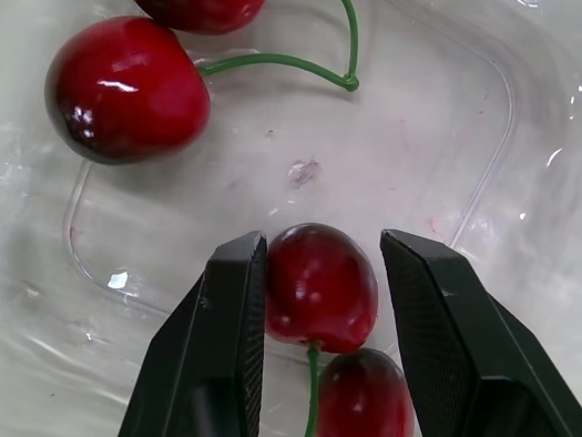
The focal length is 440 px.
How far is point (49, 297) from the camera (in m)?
0.114
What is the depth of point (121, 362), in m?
0.121
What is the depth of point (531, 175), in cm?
12.9
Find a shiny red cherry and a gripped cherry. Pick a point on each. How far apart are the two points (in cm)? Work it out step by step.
Shiny red cherry: at (126, 92), depth ≈ 8.0 cm
Gripped cherry: at (366, 408), depth ≈ 10.5 cm
Offset across the image ≈ 8.5 cm
Depth offset = 10.5 - 8.0 = 2.5 cm
Total distance = sqrt(offset across the image^2 + depth offset^2) = sqrt(8.5^2 + 2.5^2) = 8.9 cm
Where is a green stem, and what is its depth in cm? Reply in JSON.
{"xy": [312, 424], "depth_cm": 11.3}
